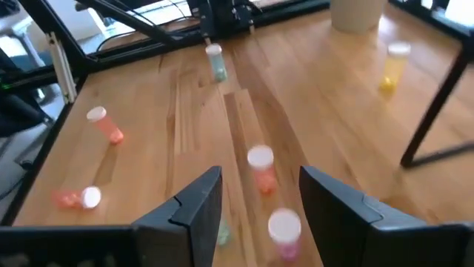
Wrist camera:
the pale pink bottle seen at column 98, row 117 side-to-side offset: Left: 221 mm
the pale pink bottle seen at column 98, row 117 distance to camera: 348 mm
